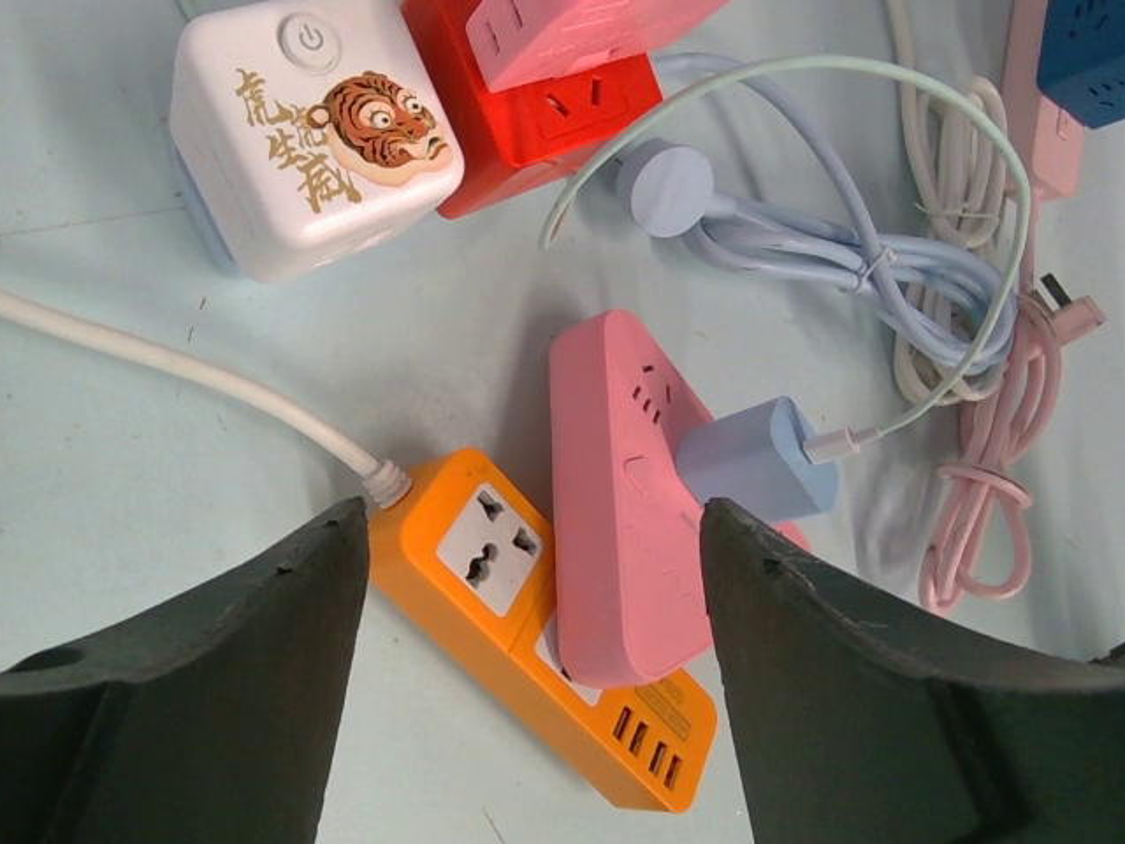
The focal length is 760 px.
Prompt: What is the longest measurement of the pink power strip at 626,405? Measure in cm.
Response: Probably 13.3cm.

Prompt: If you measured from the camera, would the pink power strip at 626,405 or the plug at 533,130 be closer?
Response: I'd say the plug.

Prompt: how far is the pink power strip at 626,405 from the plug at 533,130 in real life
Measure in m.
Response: approx 0.104m

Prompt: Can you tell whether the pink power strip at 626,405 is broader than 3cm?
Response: Yes.

